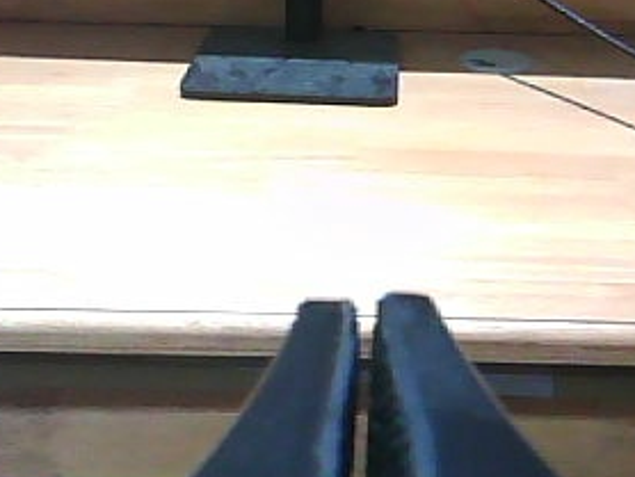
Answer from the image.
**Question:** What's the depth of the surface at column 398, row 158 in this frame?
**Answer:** Approximately 77.4 cm.

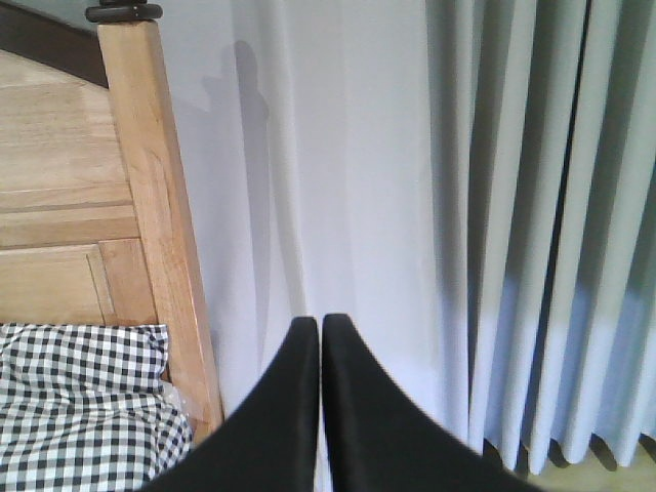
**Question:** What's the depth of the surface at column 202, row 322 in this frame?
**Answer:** Approximately 80.2 cm.

